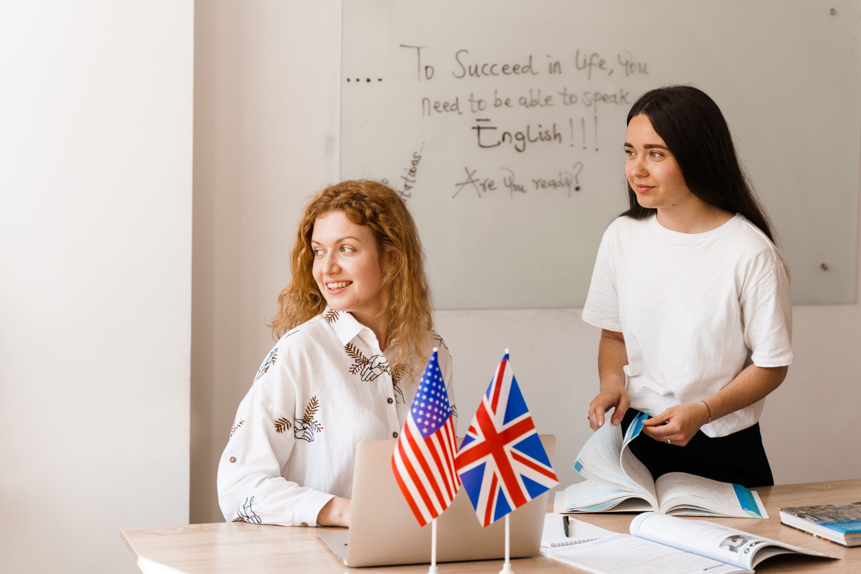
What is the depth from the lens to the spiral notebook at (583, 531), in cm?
133.1
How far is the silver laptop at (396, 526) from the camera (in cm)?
110.4
